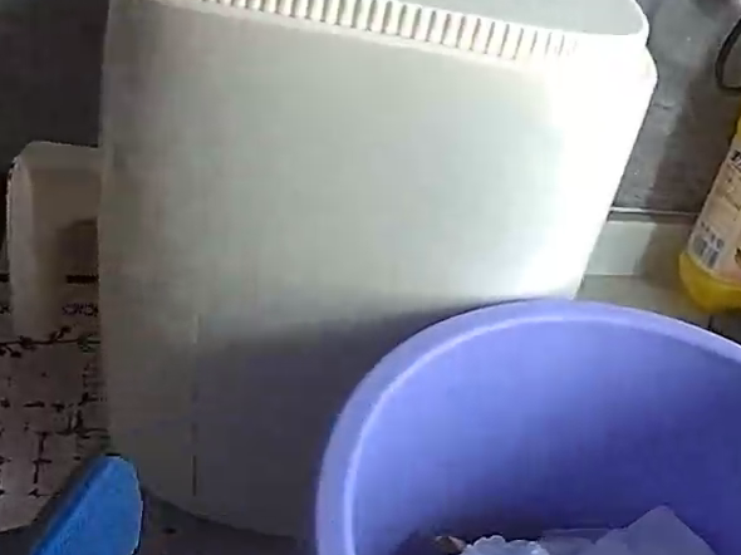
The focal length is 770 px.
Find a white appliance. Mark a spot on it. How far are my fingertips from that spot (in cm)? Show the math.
Where the fingertips would meet: pixel (438, 438), depth ≈ 13.1 cm
White appliance: pixel (368, 211), depth ≈ 23.7 cm
Ahead = object depth - fingertip depth = 23.7 - 13.1 = 10.6 cm
Right of the fingertips ≈ -2.2 cm
Down from the fingertips ≈ -4.3 cm
Straight-line distance = √(ahead² + right² + down²) = √(10.6² + (-2.2)² + (-4.3)²) = 11.6 cm
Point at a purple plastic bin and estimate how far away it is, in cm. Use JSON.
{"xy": [431, 425], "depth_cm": 24.3}
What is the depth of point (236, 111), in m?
0.219
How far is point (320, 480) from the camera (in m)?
0.178
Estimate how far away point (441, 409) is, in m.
0.243
